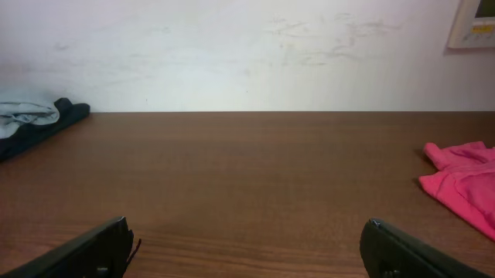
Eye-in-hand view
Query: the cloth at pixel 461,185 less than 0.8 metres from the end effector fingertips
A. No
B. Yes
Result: B.
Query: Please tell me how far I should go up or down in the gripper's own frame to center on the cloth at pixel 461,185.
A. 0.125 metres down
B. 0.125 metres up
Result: A.
